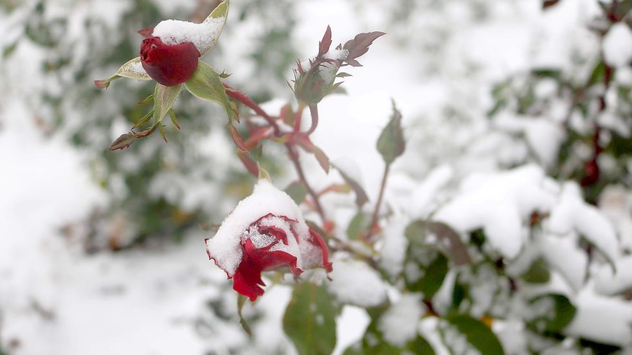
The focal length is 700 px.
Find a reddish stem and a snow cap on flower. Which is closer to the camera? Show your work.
Reddish stem: at (288, 144), depth ≈ 29.7 cm
Snow cap on flower: at (265, 239), depth ≈ 24.2 cm
Comparison: 24.2 < 29.7
Answer: snow cap on flower
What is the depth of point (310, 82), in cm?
24.9
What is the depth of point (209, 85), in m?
0.250
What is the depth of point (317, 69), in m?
0.248
